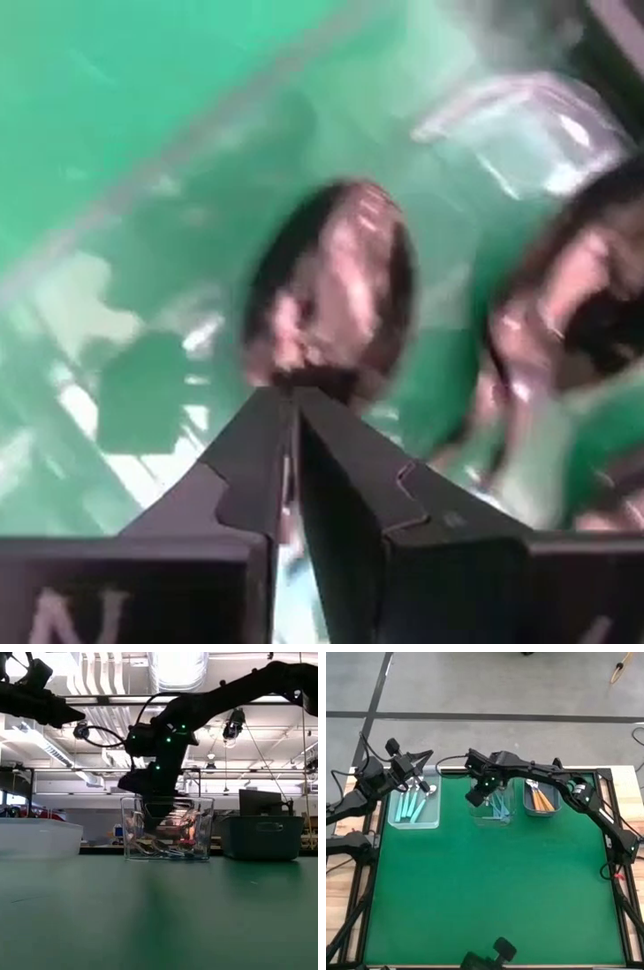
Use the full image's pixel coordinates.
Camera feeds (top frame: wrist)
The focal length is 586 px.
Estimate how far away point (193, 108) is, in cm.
16.1
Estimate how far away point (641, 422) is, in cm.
15.6
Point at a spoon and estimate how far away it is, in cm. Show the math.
Position in the image: (331, 310)
Edge pixels: (256, 270), (413, 308)
Span in the image = √((413 − 256)² + (308 − 270)²) = 162 px
Physical span ≈ 3.7 cm
Distance = focal length × physical span ÷ span in the image = 586 × 3.7 ÷ 162 = 13.4 cm
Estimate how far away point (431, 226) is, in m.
0.157
